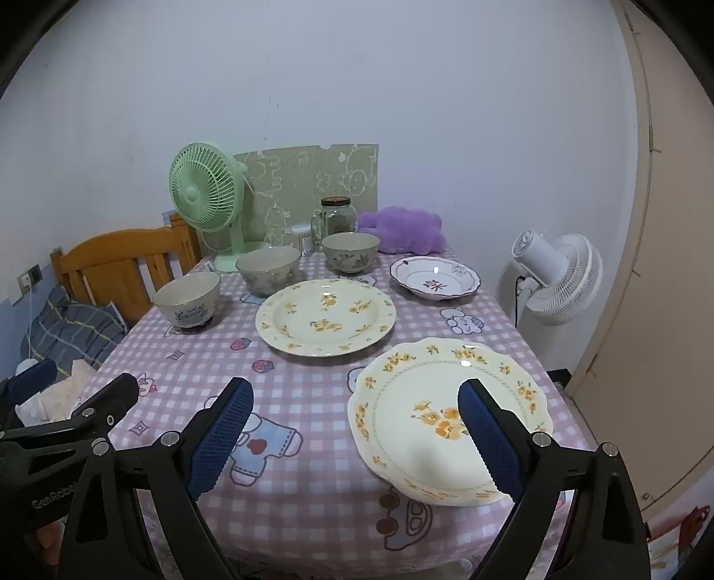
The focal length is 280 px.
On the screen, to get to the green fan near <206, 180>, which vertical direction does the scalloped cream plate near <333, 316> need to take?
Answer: up
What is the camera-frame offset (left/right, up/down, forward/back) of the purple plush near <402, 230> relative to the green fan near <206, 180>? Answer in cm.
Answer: right: 42 centimetres, then down: 7 centimetres, then forward: 20 centimetres
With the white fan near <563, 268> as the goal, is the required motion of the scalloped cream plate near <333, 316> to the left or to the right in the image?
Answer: right
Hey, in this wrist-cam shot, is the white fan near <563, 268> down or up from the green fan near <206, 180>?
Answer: down
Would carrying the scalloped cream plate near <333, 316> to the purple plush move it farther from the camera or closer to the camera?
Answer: farther
